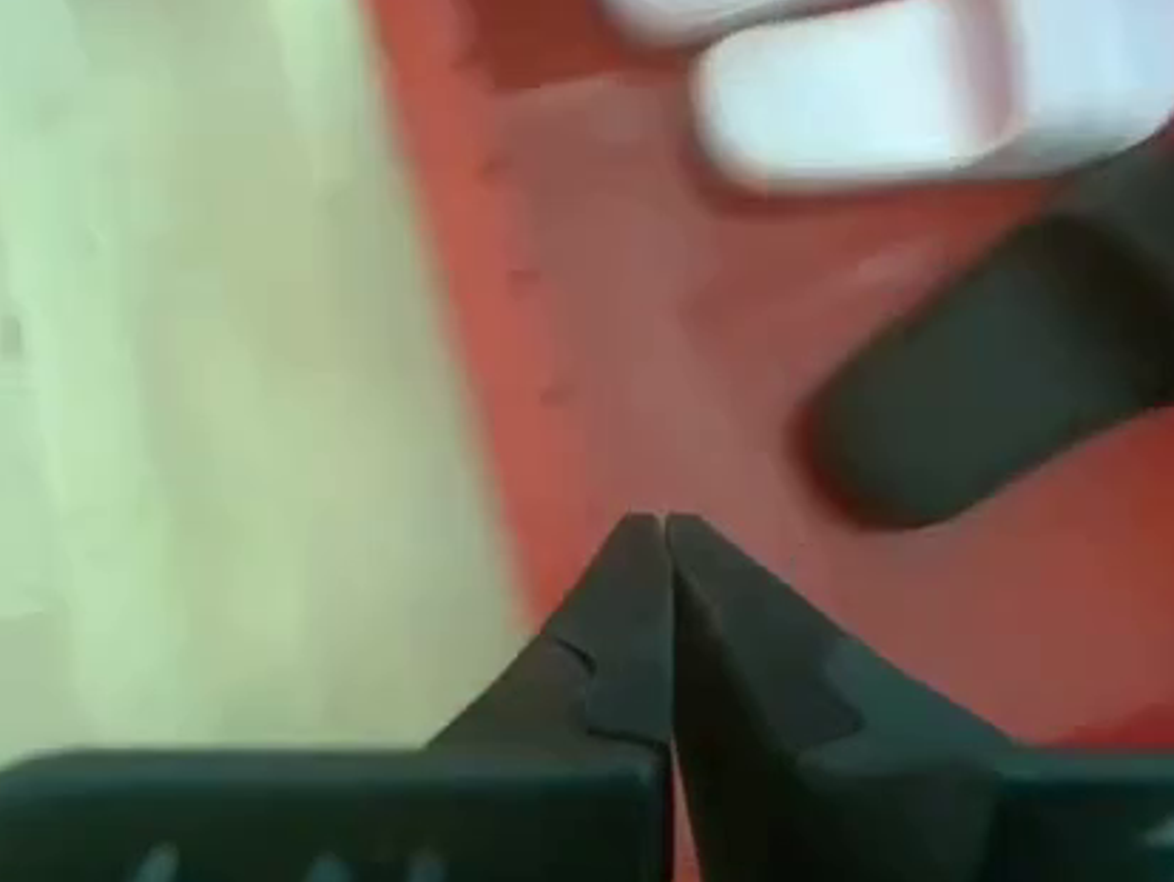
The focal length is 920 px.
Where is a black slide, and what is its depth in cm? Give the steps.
Location: (1132, 288)
Edge pixels: (1002, 241), (1132, 417)
Size in pixels = √((1132 - 1002)² + (417 - 241)²) = 219 px
True size ≈ 9.6 cm
Distance from the camera = focal length · true size / size in pixels = 920 · 9.6 / 219 = 40.3 cm
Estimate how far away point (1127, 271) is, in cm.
39.6
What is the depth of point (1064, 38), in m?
0.410
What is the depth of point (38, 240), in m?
0.431
